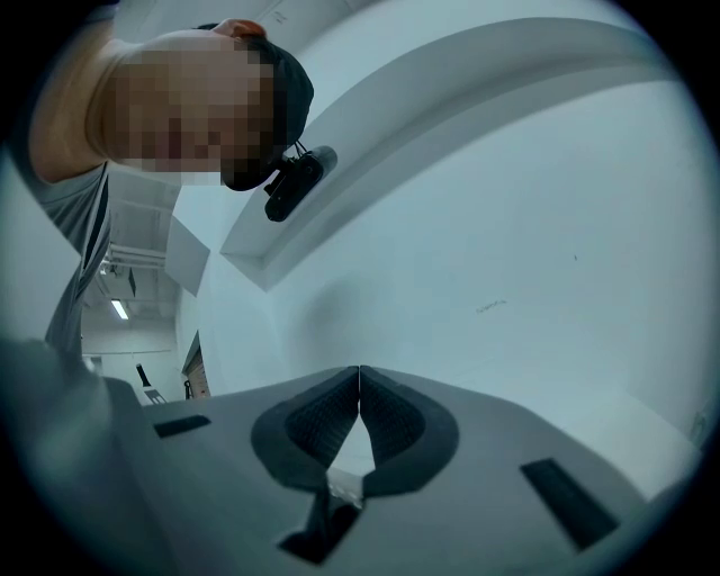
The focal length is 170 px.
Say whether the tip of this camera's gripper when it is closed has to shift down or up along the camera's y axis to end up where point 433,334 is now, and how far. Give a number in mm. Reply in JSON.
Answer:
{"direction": "down", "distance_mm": 33}

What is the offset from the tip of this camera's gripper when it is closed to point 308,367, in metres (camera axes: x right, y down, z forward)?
(-0.132, 0.170, 0.319)

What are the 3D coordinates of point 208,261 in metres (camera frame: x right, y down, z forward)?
(-0.498, -0.077, 0.449)

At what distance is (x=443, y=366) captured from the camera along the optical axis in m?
0.261

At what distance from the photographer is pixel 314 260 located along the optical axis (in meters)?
0.430

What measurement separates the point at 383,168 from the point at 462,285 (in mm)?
300

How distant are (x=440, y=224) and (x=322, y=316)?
0.325m

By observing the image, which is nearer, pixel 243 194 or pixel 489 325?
pixel 489 325

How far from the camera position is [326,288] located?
403 millimetres

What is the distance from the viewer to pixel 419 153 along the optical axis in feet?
0.971

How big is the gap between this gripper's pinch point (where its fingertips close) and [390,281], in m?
0.231

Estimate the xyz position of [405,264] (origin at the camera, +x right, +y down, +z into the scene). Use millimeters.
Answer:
(83, -37, 307)

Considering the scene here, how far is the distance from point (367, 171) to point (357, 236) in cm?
16.4

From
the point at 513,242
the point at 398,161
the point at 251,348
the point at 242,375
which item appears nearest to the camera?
the point at 513,242

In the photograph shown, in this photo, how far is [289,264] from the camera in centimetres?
48.4

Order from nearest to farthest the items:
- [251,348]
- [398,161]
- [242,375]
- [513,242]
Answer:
[513,242], [398,161], [242,375], [251,348]

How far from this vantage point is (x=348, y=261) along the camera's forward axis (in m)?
0.374

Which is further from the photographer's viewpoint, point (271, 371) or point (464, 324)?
point (271, 371)

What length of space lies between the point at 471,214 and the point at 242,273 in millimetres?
644

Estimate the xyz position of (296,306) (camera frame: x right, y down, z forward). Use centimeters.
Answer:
(-17.9, 6.1, 45.9)

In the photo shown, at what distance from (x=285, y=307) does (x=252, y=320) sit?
11.4 cm

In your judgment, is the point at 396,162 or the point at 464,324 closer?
the point at 464,324

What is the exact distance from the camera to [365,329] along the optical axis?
344 mm

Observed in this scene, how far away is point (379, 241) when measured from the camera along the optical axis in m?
0.336

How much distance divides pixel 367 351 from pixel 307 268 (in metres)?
0.260

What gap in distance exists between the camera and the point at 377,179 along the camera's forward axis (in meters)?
0.344

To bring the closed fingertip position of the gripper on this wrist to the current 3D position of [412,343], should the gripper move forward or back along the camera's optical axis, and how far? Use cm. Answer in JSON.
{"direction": "forward", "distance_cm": 18.6}
